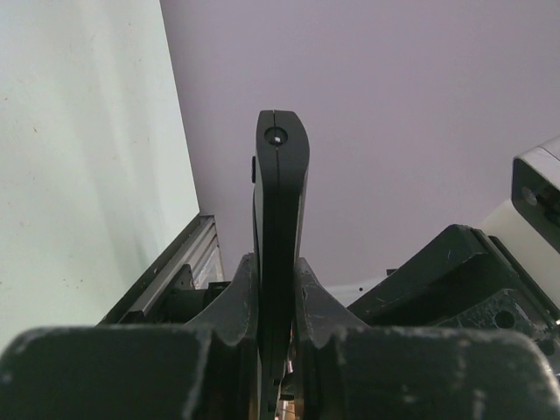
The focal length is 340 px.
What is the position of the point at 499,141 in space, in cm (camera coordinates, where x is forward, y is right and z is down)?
(70.4, 45.0, -14.9)

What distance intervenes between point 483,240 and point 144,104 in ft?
1.634

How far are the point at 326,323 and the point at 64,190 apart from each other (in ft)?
1.147

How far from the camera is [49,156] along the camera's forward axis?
1.056 feet

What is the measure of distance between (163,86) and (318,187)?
378 millimetres

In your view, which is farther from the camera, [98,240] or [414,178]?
[414,178]

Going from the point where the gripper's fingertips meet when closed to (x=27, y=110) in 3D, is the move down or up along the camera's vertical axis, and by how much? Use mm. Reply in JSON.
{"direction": "up", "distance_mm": 108}

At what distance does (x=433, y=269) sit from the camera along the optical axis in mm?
179

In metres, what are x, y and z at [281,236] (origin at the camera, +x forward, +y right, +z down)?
(0.087, 0.000, 0.006)

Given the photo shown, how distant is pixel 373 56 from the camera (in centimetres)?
66.4

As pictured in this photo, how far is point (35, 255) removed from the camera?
29.9 centimetres

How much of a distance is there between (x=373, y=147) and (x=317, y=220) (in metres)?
0.208

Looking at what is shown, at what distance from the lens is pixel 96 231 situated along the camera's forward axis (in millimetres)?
385

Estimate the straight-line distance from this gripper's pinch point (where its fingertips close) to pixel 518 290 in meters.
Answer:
0.113

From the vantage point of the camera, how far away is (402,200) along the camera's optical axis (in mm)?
768

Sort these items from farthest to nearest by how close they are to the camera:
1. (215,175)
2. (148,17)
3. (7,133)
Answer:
(215,175) > (148,17) > (7,133)

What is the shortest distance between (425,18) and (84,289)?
706 mm

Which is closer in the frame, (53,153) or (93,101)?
(53,153)

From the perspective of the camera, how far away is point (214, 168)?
0.772 meters

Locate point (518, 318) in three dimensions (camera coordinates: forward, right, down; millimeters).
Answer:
(147, 102, 46)

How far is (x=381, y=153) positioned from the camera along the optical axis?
732mm

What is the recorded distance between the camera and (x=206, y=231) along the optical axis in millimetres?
759

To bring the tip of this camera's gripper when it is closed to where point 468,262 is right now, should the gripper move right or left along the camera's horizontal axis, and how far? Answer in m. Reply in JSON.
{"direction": "right", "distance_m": 0.095}

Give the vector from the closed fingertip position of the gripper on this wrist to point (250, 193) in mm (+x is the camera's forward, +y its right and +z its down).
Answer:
(642, -73, -62)

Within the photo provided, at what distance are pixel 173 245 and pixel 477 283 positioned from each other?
0.523m

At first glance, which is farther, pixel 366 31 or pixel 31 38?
pixel 366 31

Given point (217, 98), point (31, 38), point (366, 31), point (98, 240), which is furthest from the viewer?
point (217, 98)
